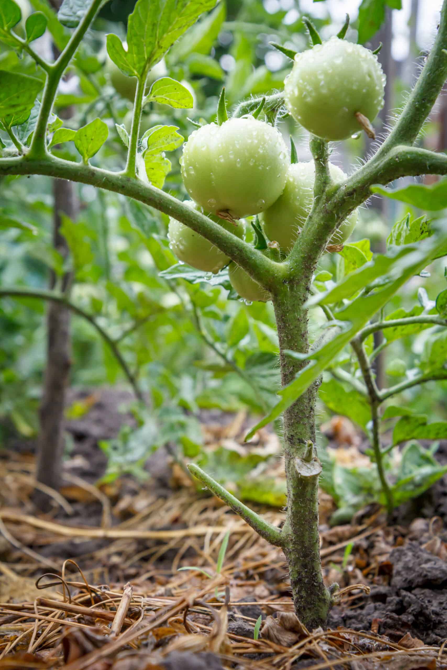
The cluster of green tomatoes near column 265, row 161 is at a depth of 38.1 centimeters.
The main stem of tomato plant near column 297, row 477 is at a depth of 40.0 centimeters.
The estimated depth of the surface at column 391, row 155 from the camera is 37.2 centimeters.
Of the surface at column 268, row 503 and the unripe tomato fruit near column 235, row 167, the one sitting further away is the surface at column 268, row 503.
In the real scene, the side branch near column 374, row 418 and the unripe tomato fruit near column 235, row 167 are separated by 25.7 centimeters, point to point.
